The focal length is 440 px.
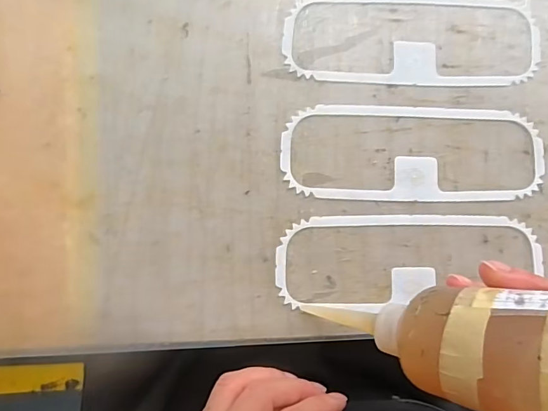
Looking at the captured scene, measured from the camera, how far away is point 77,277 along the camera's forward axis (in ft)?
0.981

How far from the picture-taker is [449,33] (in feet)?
1.062

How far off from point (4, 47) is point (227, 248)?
0.198 m

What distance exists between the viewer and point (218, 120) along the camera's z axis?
31.4 centimetres

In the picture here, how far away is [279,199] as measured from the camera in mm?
307

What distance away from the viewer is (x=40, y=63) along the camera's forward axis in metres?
0.311

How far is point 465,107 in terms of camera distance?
31.8 centimetres

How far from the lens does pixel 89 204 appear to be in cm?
30.4

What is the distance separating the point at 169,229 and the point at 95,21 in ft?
0.493

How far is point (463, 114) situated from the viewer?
31.8 centimetres

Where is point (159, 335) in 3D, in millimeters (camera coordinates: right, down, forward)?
(-75, 87, 292)

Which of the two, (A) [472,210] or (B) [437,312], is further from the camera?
(A) [472,210]

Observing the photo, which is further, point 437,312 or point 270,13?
point 270,13

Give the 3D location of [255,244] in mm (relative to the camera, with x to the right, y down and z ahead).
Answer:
(-13, 27, 306)

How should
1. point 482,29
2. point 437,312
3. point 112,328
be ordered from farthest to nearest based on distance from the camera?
point 482,29 → point 112,328 → point 437,312

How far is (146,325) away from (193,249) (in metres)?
0.059

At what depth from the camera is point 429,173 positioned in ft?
1.021

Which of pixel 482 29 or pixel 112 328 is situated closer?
pixel 112 328

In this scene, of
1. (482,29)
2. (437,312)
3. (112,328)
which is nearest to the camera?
(437,312)

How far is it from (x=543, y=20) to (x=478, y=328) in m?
0.266

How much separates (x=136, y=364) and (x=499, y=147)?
0.350m

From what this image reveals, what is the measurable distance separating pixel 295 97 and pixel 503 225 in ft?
0.584

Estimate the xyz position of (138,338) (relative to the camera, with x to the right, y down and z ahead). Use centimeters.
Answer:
(-8.9, 8.7, 29.0)
